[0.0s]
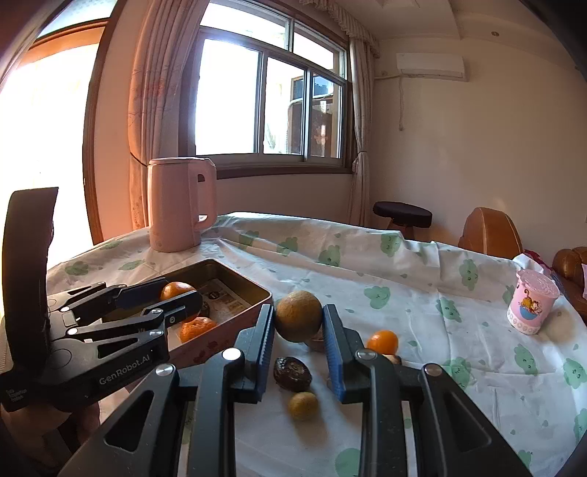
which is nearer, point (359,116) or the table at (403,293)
Looks like the table at (403,293).
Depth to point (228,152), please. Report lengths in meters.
Around 1.35 m.
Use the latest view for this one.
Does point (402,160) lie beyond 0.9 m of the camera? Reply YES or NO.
YES
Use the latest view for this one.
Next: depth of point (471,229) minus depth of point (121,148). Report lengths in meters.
About 0.50 m further away.
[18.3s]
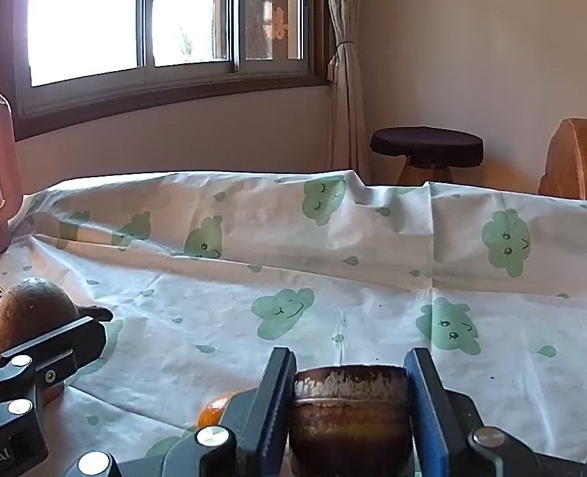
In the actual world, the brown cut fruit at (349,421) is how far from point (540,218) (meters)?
Around 0.32 m, point to point.
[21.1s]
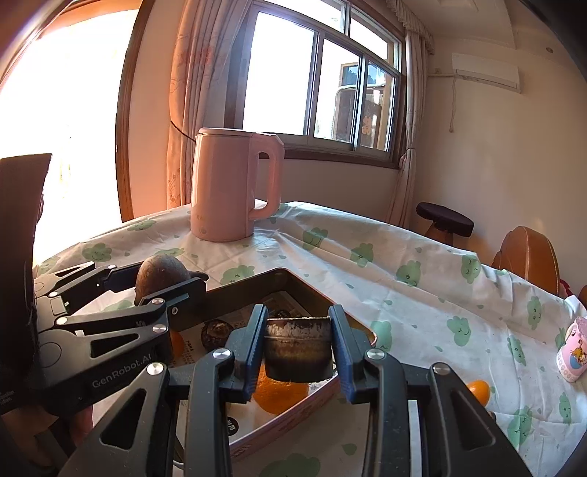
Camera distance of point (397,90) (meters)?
That's 1.64 m.
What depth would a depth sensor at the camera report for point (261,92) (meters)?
Looks like 1.07 m.
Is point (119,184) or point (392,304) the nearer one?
The nearer one is point (392,304).
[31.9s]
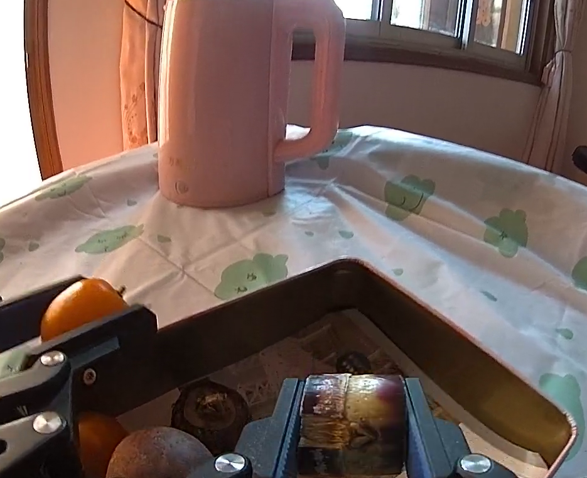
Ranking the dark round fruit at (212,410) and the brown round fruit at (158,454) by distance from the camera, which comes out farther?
The dark round fruit is deeper.
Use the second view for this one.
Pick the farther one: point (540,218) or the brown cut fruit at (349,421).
I think point (540,218).
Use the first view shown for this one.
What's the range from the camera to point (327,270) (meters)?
I'd estimate 0.41 m.
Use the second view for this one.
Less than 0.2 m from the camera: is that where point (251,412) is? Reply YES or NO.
YES
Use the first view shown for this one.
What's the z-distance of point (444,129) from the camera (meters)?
Somewhere near 1.71 m.
